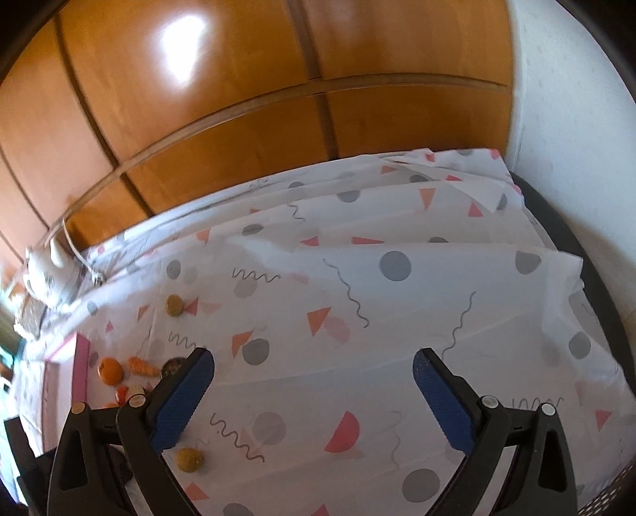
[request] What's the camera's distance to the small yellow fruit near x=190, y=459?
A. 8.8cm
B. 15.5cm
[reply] B.
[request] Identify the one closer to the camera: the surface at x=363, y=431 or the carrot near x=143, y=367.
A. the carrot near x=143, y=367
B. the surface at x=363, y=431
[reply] B.
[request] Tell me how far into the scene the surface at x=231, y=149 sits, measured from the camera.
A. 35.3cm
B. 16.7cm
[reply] A.
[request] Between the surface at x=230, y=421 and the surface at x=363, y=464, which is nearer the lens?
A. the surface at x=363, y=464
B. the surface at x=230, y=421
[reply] A.
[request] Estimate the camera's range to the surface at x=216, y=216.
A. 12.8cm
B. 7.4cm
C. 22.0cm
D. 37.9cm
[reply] D.
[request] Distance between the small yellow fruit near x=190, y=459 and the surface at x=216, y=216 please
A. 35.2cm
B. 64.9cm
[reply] A.
